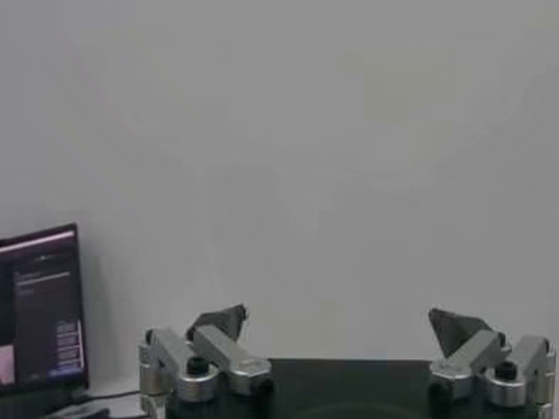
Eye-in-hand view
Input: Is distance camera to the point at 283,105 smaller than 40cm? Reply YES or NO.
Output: NO.
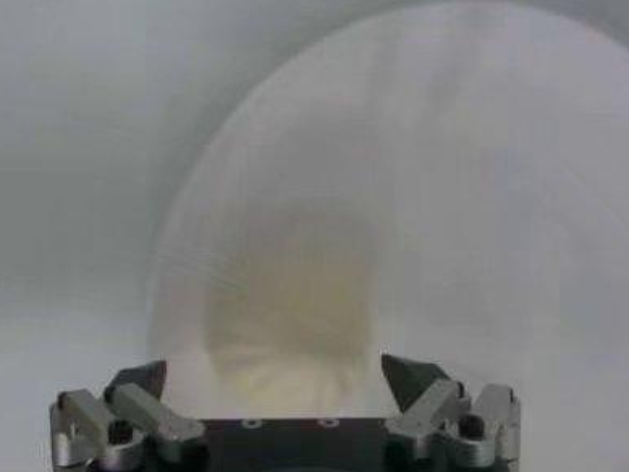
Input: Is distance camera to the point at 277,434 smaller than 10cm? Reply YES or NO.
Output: NO.
